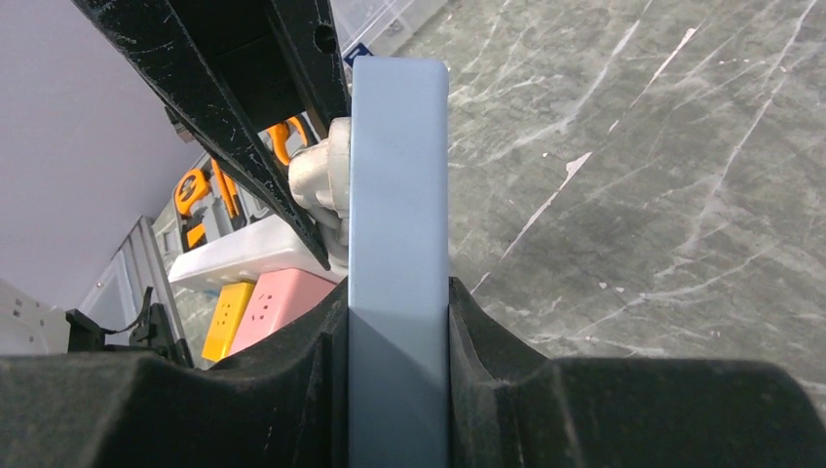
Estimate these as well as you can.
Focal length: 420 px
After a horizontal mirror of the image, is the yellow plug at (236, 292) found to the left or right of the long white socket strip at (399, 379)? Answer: right
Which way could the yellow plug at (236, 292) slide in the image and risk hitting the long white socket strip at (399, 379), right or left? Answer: right
